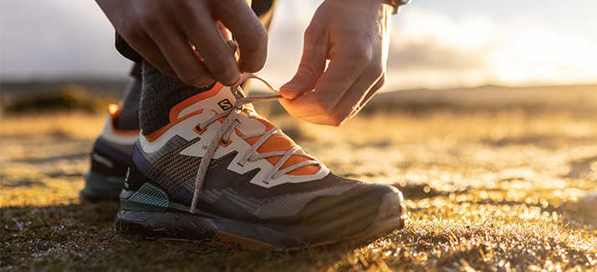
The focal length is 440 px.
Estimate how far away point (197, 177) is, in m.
0.472
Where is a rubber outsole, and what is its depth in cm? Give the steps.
Pixel: (260, 232)
Edge pixels: (117, 229), (405, 224)
Apparent size = √((405 - 117)² + (229 - 224)²) = 288 px
Actual size ≈ 28.3 cm
Depth = focal length · actual size / apparent size = 440 · 28.3 / 288 = 43.2 cm
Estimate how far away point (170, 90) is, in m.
0.515
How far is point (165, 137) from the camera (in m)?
0.514
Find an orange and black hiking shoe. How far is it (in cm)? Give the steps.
Pixel: (244, 182)
Edge pixels: (131, 160), (405, 218)
Apparent size = √((405 - 131)² + (218 - 160)²) = 280 px
Actual size ≈ 29.7 cm
Depth = focal length · actual size / apparent size = 440 · 29.7 / 280 = 46.7 cm
